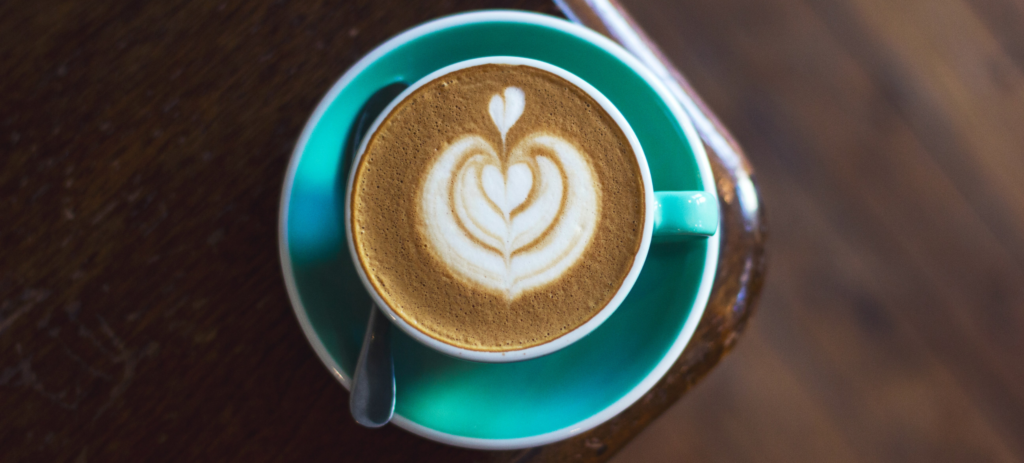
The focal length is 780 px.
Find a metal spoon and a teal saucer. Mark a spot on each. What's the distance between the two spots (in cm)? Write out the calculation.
Metal spoon: at (379, 328), depth ≈ 26.3 cm
Teal saucer: at (522, 383), depth ≈ 27.2 cm
Gap in the image plane ≈ 5.2 cm
Depth gap = 27.2 - 26.3 = 0.9 cm
Straight-line distance = √(gap in the image plane² + depth gap²) = √(5.2² + 0.9²) = 5.3 cm
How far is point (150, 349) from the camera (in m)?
0.29
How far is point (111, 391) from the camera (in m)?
0.29
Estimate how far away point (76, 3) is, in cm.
28.7
